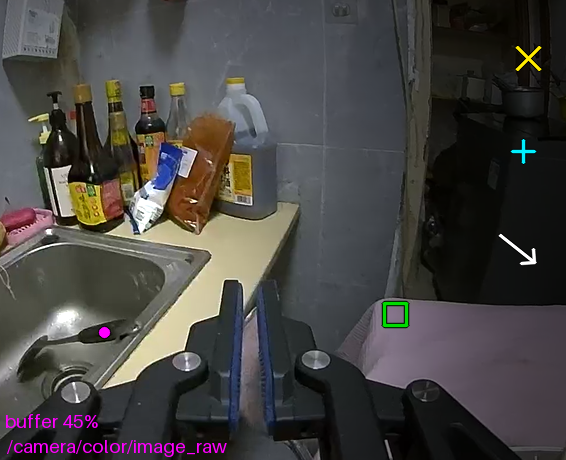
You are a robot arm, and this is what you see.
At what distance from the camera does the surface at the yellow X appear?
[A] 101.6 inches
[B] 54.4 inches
[B]
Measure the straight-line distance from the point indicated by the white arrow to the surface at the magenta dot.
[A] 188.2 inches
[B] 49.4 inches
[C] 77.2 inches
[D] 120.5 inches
[B]
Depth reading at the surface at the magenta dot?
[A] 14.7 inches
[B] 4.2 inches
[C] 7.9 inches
[A]
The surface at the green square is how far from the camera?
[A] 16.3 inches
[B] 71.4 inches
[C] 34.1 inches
[A]
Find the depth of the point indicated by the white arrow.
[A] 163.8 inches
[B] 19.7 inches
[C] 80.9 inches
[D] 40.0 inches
[D]
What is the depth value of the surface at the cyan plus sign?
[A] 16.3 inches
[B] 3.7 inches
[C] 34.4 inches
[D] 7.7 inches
[C]
